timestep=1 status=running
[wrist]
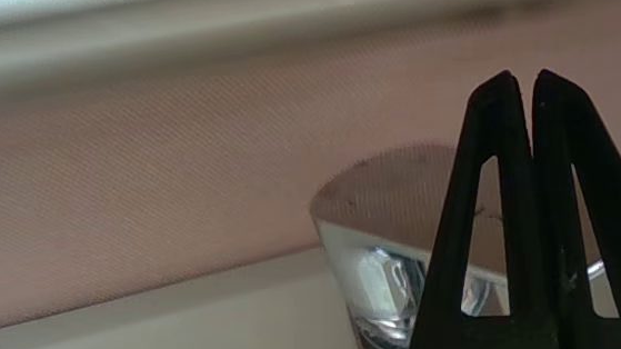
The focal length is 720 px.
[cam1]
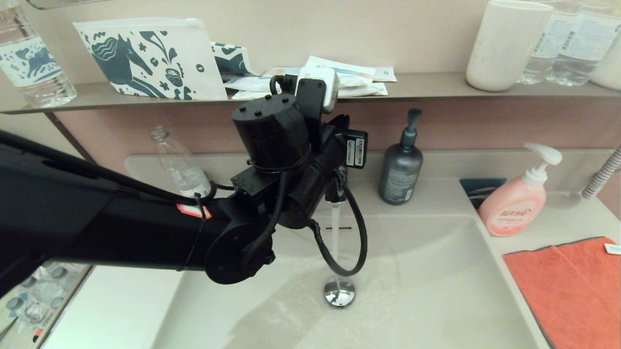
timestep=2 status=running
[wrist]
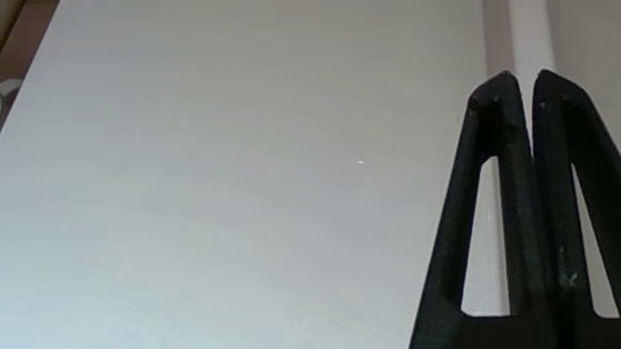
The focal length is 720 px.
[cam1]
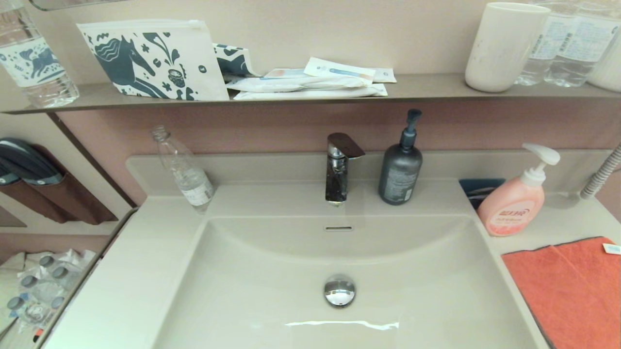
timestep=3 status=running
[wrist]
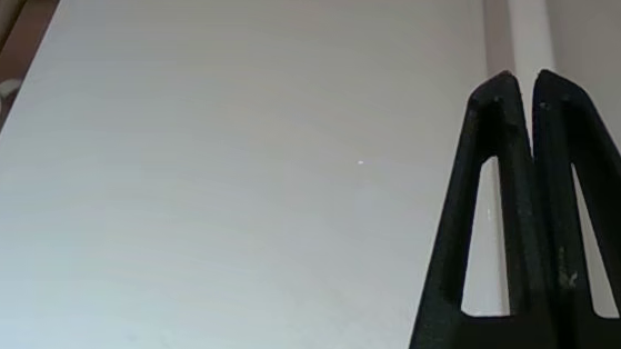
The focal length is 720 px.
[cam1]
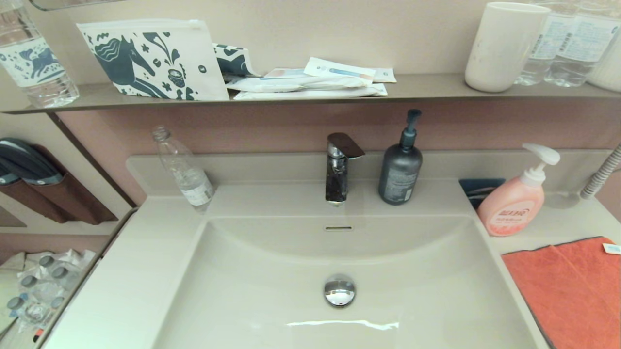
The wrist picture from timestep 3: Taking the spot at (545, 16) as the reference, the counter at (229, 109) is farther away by 0.068 meters.
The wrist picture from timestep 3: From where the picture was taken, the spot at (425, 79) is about 0.345 meters away.
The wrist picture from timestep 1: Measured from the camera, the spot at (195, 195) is 0.290 meters away.
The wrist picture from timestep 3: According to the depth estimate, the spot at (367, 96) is 0.343 meters from the camera.
